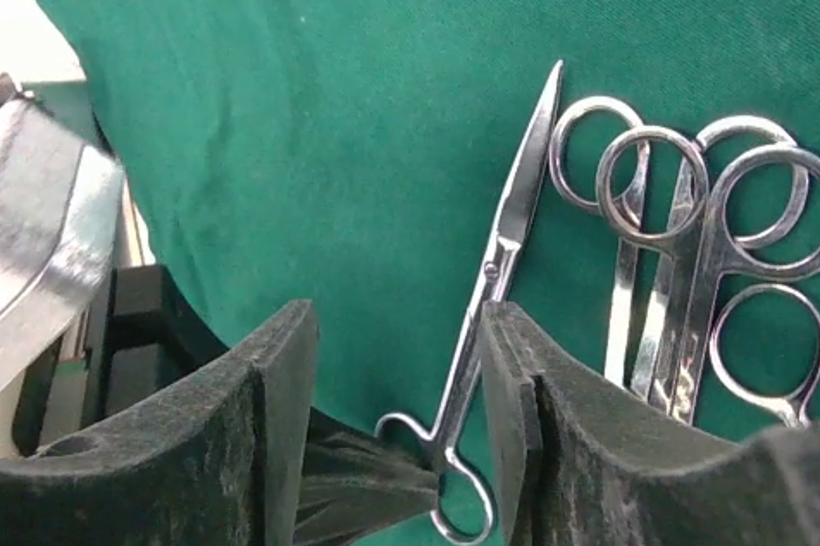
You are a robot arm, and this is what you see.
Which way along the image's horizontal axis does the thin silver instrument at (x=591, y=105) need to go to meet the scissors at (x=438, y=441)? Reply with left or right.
Left.
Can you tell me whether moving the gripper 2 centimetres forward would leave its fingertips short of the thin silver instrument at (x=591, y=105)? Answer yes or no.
Yes.
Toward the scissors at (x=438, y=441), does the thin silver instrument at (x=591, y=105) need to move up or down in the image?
Down.
